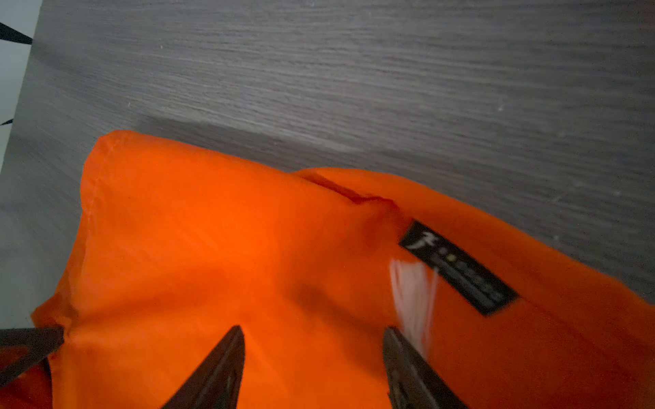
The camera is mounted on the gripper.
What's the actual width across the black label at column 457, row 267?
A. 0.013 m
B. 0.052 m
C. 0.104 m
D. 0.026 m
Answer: A
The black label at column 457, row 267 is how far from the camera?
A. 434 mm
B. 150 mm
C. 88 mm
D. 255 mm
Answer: C
